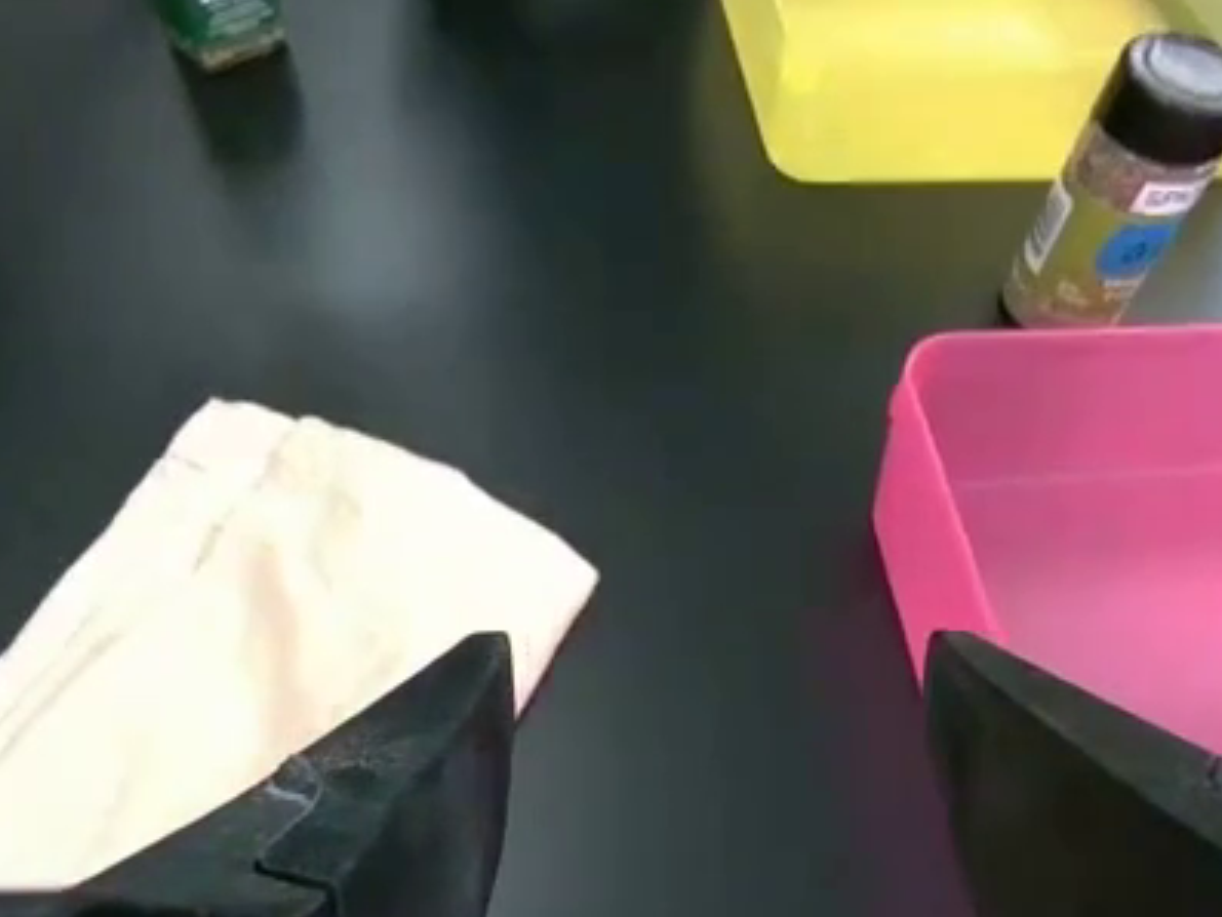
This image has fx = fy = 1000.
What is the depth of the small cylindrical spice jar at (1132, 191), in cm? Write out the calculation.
True size ≈ 4.2 cm
Edges: (1068, 157), (1179, 217)
Apparent size = √((1179 - 1068)² + (217 - 157)²) = 126 px
Distance from the camera = focal length · true size / apparent size = 1000 · 4.2 / 126 = 33.3 cm
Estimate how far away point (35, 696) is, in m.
0.271
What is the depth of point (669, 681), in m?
0.298
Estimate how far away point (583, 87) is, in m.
0.455
